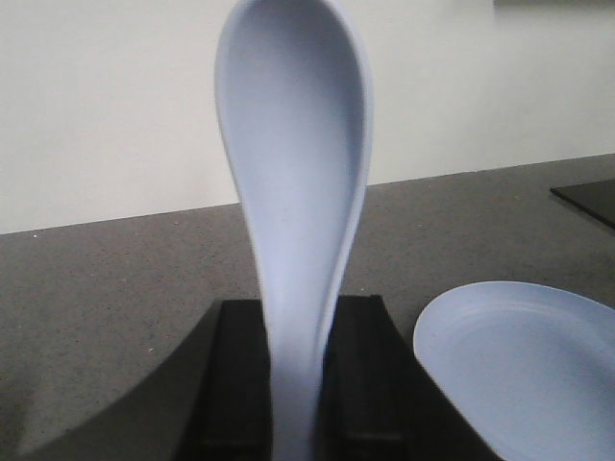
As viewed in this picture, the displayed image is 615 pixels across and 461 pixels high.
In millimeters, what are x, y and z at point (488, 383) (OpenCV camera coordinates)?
(162, 146, 404)

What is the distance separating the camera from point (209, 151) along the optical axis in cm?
68.1

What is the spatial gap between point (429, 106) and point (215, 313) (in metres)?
0.711

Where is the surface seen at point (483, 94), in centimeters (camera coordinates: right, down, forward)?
(30.1, -18.8, 76.9)

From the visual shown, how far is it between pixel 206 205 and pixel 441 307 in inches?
15.30

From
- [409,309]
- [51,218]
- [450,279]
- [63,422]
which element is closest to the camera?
[63,422]

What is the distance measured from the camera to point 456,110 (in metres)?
0.769

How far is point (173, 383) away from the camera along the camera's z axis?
7.8 cm

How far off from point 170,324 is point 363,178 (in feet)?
1.392

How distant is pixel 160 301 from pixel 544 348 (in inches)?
15.19

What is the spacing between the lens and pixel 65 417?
389mm

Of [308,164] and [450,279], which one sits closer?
[308,164]

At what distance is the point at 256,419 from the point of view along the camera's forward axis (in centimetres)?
7.4

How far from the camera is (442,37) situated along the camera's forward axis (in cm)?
70.6

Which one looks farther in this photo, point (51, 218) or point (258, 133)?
point (51, 218)

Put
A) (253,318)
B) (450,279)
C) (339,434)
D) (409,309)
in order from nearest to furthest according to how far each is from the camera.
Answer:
1. (339,434)
2. (253,318)
3. (409,309)
4. (450,279)

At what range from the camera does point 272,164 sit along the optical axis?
11.5 centimetres

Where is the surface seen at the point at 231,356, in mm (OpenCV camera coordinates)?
(-13, 28, 91)

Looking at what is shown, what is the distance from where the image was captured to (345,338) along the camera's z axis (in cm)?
9.6

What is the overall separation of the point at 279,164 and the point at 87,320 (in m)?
0.450

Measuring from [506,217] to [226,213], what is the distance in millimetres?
406

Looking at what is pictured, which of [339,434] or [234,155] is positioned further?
[234,155]

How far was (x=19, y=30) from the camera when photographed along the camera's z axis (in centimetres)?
55.1
